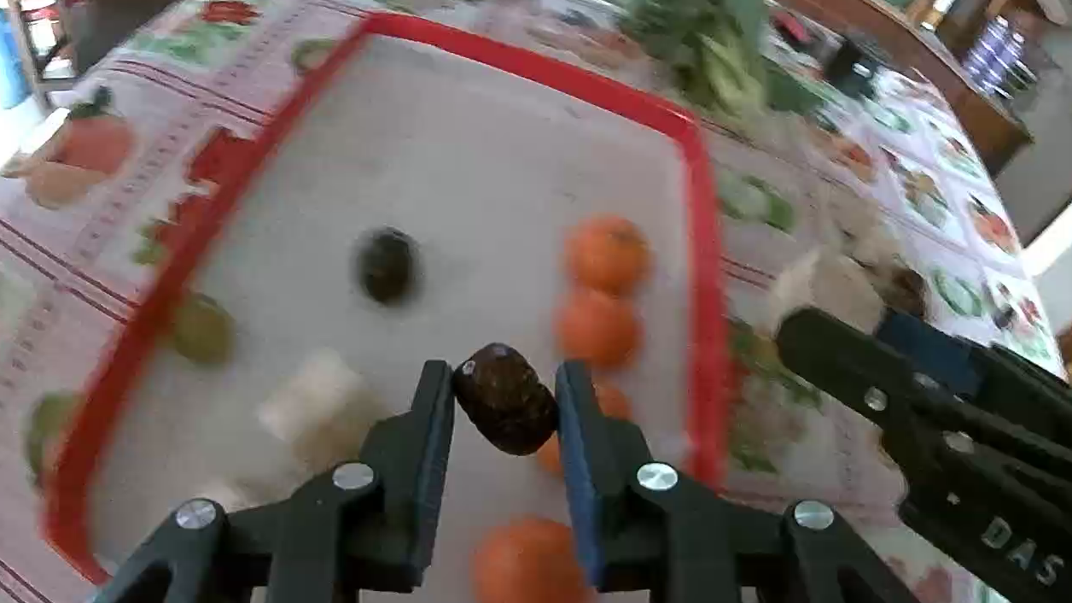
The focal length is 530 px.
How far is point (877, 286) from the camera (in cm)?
28.0
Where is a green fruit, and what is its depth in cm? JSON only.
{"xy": [203, 329], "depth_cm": 15.7}
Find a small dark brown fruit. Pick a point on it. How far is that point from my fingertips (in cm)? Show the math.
Where the fingertips would meet: pixel (501, 376), depth: about 13.1 cm
Small dark brown fruit: pixel (506, 410), depth: about 11.3 cm
Forward = object depth - fingertip depth = 11.3 - 13.1 = -1.8 cm
Right of the fingertips: about 0.1 cm
Down from the fingertips: about 0.3 cm
Total distance = sqrt(forward^2 + right^2 + down^2) = sqrt((-1.8)^2 + 0.1^2 + 0.3^2) = 1.8 cm
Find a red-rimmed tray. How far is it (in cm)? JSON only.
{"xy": [374, 28], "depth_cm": 27.6}
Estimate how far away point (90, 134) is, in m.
0.201
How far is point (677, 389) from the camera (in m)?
0.202
